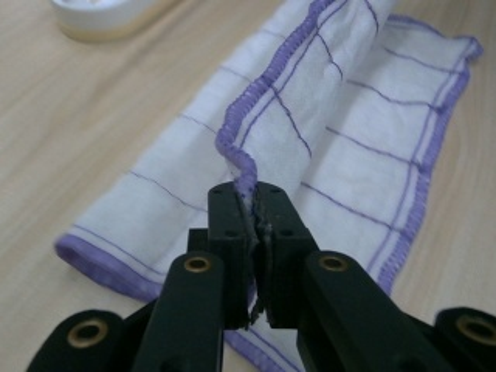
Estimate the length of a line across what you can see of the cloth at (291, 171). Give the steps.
True span ≈ 14.8 cm
Opposite edges: (203, 88), (397, 269)
Span in pixels = √((397 − 203)² + (269 − 88)²) = 265 px
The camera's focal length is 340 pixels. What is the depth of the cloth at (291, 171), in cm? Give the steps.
Depth = focal length × true span / span in pixels = 340 × 14.8 / 265 = 19.0 cm
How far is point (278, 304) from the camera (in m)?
0.078
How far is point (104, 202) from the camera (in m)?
0.162
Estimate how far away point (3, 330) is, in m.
0.137
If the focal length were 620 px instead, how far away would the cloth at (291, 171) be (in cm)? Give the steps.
Depth = focal length × true span / span in pixels = 620 × 14.8 / 265 = 34.6 cm
